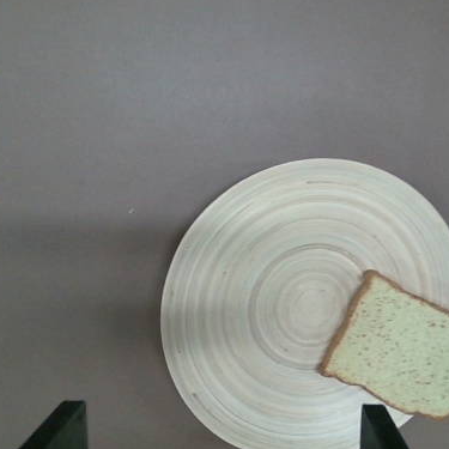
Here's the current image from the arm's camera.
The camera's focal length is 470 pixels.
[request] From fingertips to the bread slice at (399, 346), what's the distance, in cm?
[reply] 32.7 centimeters
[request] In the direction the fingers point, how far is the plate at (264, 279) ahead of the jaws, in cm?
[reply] 29.0 centimeters
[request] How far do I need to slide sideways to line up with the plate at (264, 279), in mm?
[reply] right by 18 millimeters
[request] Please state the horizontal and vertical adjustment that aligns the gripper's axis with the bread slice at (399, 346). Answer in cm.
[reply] right by 15.0 centimeters, down by 6.9 centimeters
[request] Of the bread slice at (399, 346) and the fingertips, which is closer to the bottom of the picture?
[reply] the fingertips
